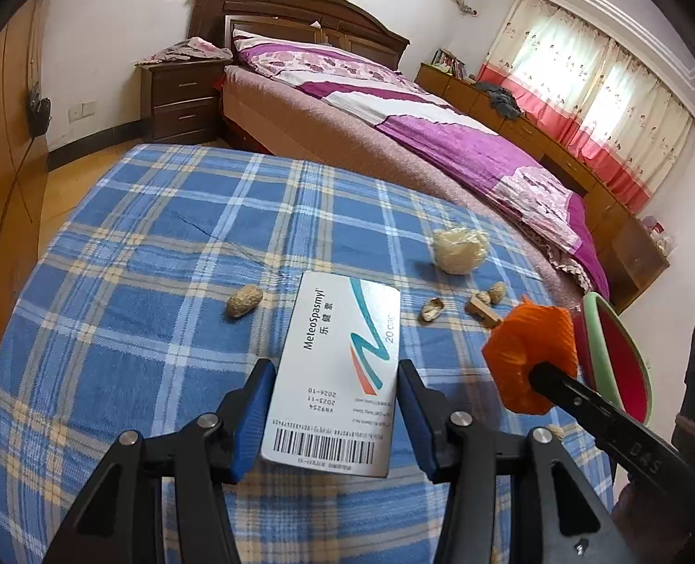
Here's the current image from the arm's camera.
> Pixel (277, 508) — depth? Answer in a sentence.
The depth is 10.4 cm.
> Pixel (403, 113) from pixel (562, 232), distance? Tell me briefly.
About 74.3 cm apart.
> Can you tell if pixel (403, 113) is more than 130 cm away from the camera? True or false?
false
